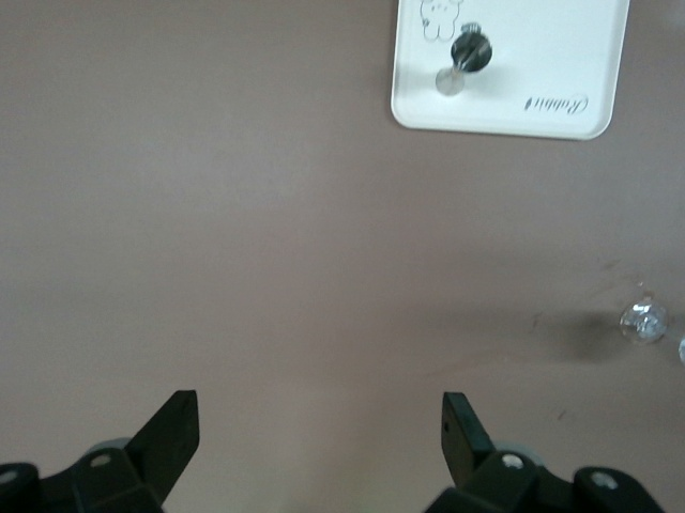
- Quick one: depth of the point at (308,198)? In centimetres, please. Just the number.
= 61.6
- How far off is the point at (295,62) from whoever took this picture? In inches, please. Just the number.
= 23.2
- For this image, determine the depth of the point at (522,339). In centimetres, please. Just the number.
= 63.3
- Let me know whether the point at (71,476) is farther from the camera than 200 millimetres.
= no
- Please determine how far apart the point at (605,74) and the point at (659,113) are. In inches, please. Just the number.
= 3.8
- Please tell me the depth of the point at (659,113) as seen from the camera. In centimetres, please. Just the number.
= 57.9
